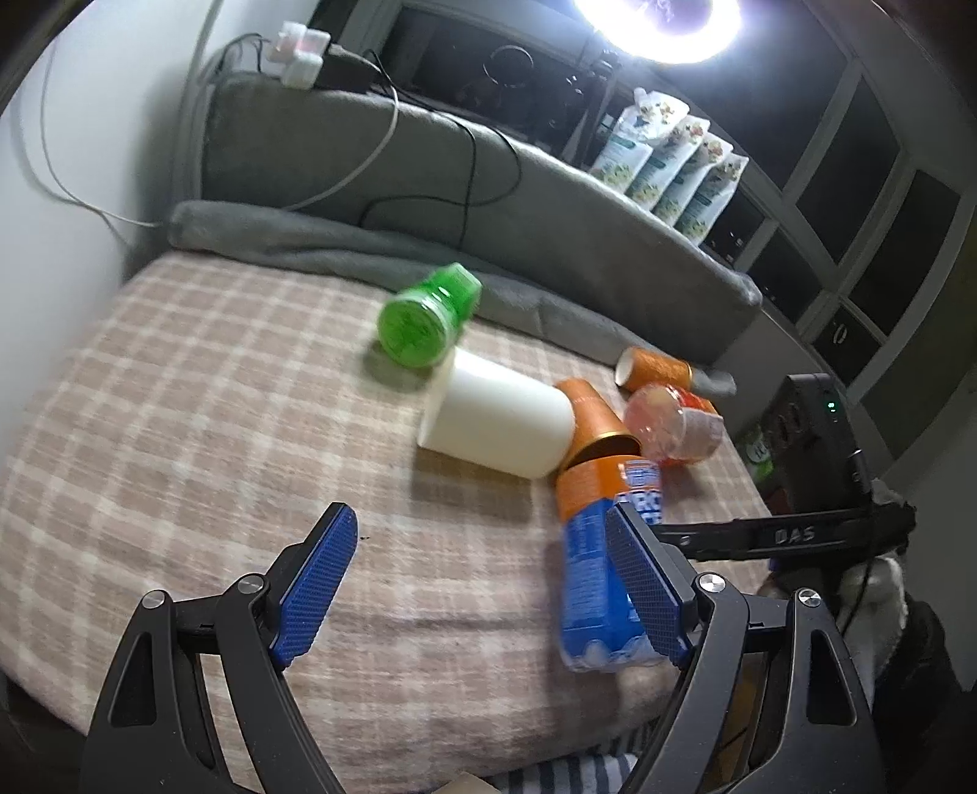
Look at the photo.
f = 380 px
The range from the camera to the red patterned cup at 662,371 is 43 centimeters.
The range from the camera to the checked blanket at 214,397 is 22 centimeters.
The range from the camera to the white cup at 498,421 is 24 centimeters.
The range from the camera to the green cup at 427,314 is 29 centimeters.
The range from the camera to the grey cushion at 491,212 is 39 centimeters.
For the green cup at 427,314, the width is 6 centimeters.
